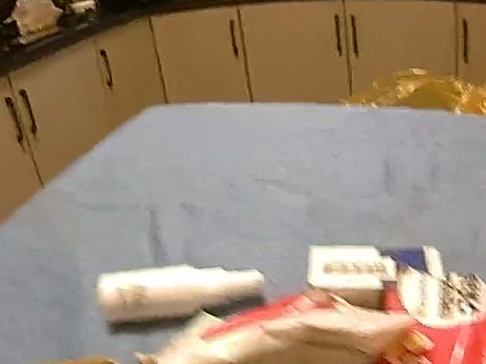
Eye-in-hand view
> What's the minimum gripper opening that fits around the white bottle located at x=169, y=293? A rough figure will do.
About 3 centimetres.
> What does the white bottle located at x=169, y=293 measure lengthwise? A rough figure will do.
About 10 centimetres.
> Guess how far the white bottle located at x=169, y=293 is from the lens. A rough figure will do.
About 29 centimetres.
